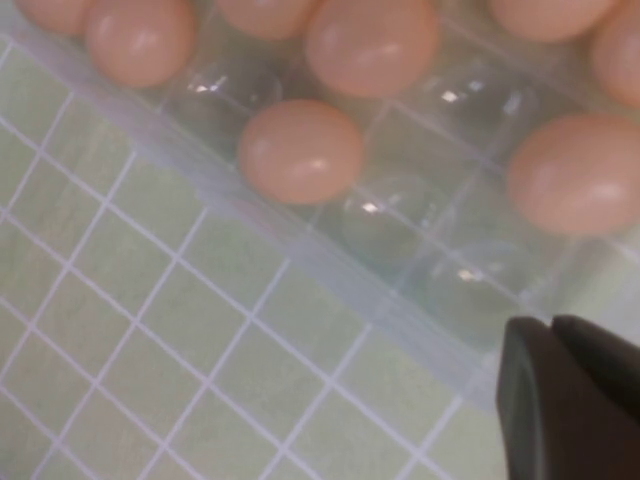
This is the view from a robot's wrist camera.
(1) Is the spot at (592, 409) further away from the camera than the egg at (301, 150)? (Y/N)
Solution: N.
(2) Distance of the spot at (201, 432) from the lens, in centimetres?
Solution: Looks like 30.6 centimetres.
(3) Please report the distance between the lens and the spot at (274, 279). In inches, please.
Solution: Maybe 11.6 inches.
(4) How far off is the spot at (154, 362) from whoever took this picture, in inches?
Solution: Roughly 12.4 inches.
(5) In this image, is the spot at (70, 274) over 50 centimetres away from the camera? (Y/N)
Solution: N.
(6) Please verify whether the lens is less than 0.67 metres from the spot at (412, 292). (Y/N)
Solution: Y.
